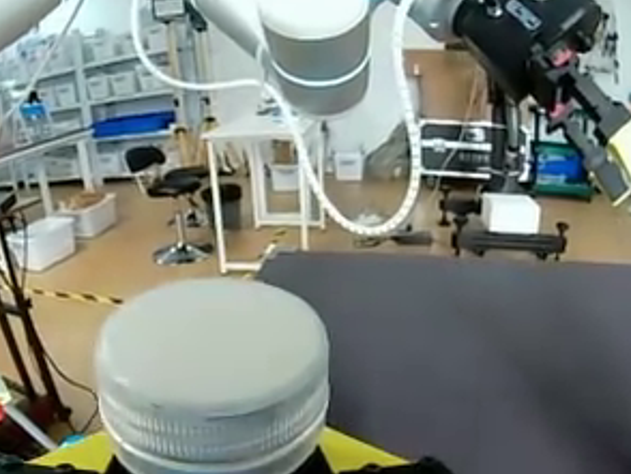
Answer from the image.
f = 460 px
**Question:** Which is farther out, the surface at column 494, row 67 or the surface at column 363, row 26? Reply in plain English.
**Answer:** Farther: the surface at column 363, row 26

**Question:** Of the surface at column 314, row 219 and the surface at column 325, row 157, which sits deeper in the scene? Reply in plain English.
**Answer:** The surface at column 325, row 157 lies farther out.

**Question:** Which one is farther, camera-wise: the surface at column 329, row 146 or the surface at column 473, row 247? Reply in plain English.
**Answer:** The farther one is the surface at column 329, row 146.

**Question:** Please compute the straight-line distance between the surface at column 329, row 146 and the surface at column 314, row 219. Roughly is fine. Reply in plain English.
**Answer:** Roughly 5 ft.

